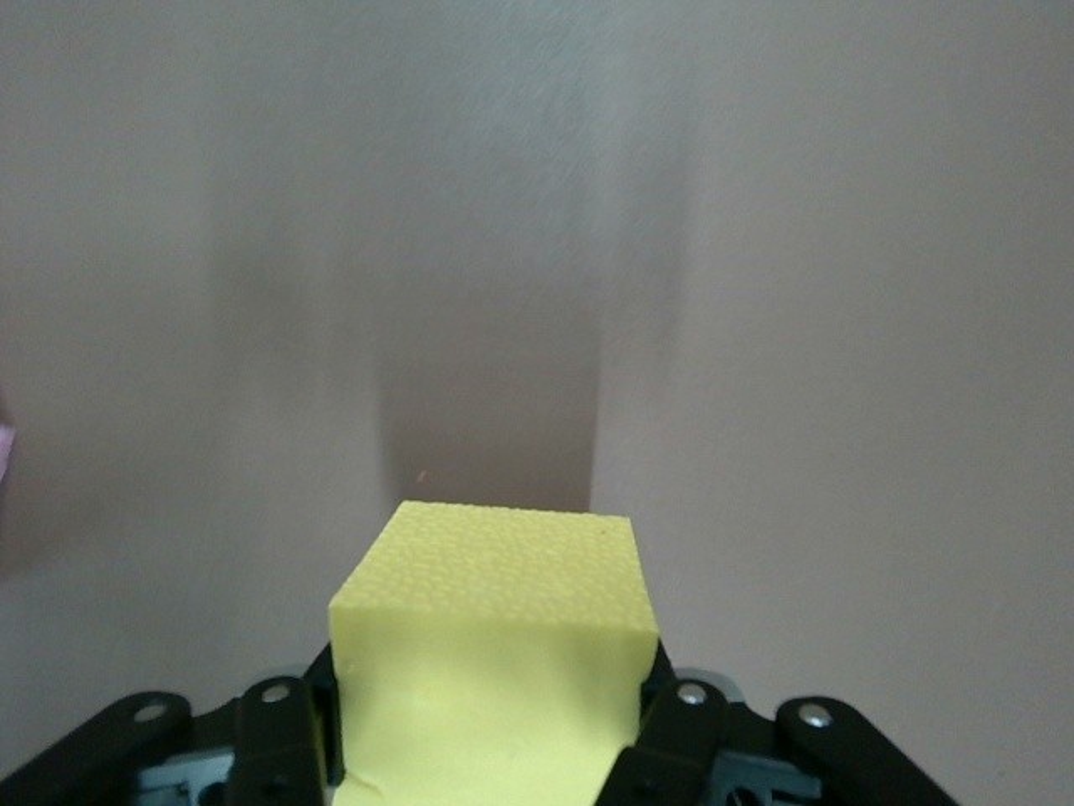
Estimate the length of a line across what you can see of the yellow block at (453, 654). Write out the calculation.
Real size ≈ 5.8 cm
Edges: (334, 654), (653, 654)
Size in the image = 653 - 334 = 319 px
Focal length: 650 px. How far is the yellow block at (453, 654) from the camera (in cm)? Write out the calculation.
Distance = focal length × real size / size in the image = 650 × 5.8 / 319 = 11.8 cm
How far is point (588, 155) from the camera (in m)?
0.202
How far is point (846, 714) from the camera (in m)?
0.106
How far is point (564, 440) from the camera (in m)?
0.218
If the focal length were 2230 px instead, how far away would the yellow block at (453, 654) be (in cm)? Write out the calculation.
Distance = focal length × real size / size in the image = 2230 × 5.8 / 319 = 40.5 cm
